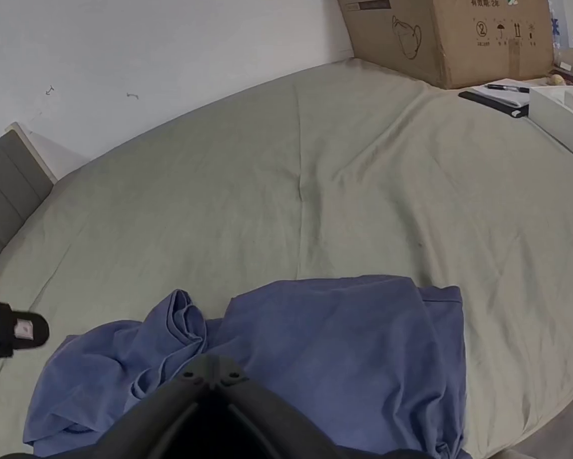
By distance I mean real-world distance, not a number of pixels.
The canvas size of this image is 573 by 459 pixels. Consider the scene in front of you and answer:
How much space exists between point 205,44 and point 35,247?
3.052ft

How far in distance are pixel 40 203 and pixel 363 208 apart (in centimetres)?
128.9

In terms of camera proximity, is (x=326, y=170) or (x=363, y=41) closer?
(x=326, y=170)

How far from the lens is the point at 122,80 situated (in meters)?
0.916

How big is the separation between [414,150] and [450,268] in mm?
224

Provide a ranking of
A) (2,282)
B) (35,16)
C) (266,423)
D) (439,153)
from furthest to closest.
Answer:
(35,16)
(2,282)
(439,153)
(266,423)

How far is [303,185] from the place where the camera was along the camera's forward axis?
0.411 m

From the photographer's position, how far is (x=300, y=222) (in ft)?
1.163

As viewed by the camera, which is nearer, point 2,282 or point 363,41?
point 2,282

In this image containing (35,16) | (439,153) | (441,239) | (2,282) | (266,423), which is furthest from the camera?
(35,16)

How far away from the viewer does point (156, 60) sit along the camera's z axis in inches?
35.79

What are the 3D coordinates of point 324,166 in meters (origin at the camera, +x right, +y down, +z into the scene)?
(0.061, -0.095, 0.437)

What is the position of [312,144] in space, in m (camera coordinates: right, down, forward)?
(0.052, -0.151, 0.504)

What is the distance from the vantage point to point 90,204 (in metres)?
0.621

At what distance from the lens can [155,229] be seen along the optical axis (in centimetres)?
43.2

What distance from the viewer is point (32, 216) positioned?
2.561 ft

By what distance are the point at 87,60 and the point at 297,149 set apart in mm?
1002

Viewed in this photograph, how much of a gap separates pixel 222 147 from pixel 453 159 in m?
0.464

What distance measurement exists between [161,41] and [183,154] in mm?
613

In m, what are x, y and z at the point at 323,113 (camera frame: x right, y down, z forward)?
(0.092, -0.254, 0.609)

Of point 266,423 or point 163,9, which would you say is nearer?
point 266,423

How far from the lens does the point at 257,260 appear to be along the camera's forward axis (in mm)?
324

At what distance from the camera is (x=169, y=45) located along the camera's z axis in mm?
887
